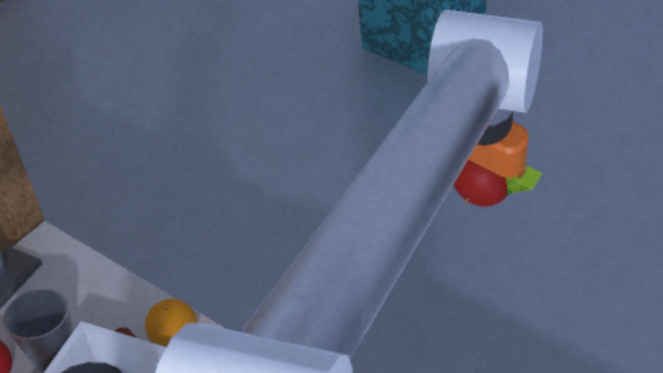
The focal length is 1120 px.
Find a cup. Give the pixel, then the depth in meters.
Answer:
(37, 321), 1.594 meters

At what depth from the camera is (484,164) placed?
1293 mm

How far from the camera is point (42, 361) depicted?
5.090 feet

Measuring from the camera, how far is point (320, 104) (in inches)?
116.53

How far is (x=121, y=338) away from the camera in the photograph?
1.51 metres

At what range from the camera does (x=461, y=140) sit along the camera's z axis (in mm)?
965
